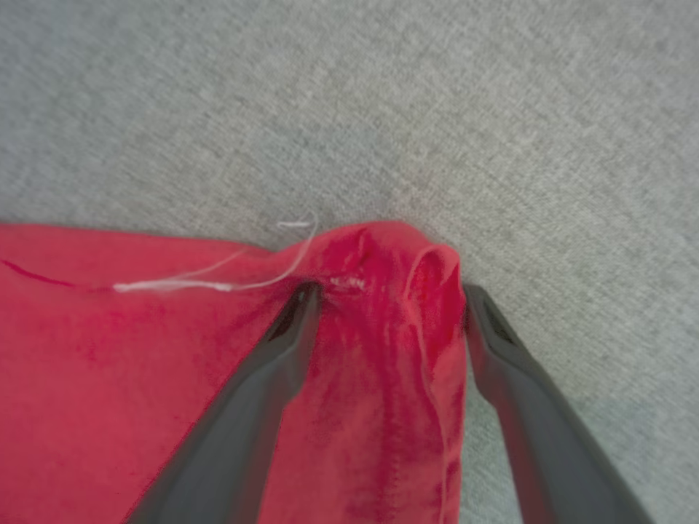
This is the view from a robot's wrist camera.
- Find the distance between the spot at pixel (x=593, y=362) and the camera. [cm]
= 9.8
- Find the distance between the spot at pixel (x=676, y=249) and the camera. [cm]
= 9.2
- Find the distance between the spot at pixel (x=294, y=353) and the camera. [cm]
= 8.0
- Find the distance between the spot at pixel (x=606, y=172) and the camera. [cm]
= 8.9
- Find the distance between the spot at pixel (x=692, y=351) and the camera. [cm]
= 9.7
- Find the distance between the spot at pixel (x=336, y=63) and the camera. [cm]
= 8.6
